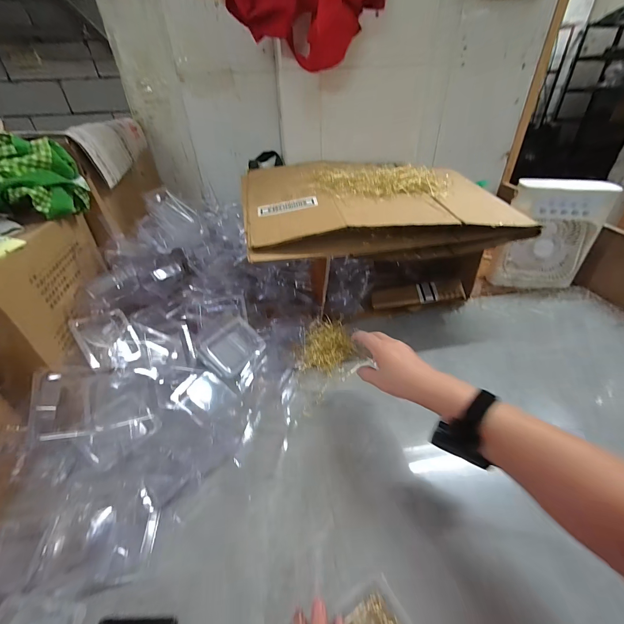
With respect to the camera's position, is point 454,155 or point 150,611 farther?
point 454,155

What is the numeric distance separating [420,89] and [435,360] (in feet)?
2.152

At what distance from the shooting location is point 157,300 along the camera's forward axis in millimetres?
617

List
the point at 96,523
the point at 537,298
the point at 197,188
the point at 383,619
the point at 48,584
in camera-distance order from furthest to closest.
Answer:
1. the point at 197,188
2. the point at 537,298
3. the point at 96,523
4. the point at 48,584
5. the point at 383,619

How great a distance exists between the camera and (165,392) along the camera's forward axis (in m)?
0.471

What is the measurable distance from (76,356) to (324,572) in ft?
1.484

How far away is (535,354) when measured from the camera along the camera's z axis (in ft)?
1.993

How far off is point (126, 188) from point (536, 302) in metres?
0.992

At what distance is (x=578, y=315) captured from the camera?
2.295 ft

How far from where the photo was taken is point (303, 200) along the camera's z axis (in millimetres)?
596

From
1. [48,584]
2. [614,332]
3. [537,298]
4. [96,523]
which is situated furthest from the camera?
[537,298]

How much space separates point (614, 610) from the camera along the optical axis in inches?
12.12

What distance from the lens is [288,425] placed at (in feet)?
1.582

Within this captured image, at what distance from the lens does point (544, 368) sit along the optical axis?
0.579 meters

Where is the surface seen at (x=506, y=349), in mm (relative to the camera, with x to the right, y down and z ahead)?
(381, 74, 605)

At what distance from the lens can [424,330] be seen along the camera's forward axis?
2.167 ft

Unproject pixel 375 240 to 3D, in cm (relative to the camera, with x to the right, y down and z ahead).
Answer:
(11.3, -12.8, 55.1)

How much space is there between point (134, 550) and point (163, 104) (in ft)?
3.023

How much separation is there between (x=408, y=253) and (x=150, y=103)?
0.745 m

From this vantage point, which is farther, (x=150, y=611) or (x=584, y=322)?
(x=584, y=322)

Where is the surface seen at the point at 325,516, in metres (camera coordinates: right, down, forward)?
(0.017, 0.254, 0.383)

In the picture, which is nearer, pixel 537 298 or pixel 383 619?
pixel 383 619

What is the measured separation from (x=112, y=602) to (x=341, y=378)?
0.397 m
